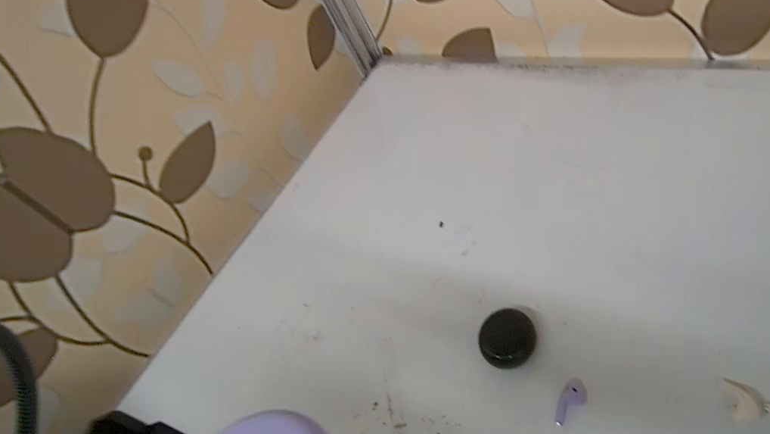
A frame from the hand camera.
- Should someone behind the camera, looking the same way, grab the round black case seen at (x=509, y=336) with their right or left hand to avoid reaching across their body?
- Right.
- Is the round black case seen at (x=509, y=336) neither left of the centre nor in the exact middle of the photo?
- Yes.
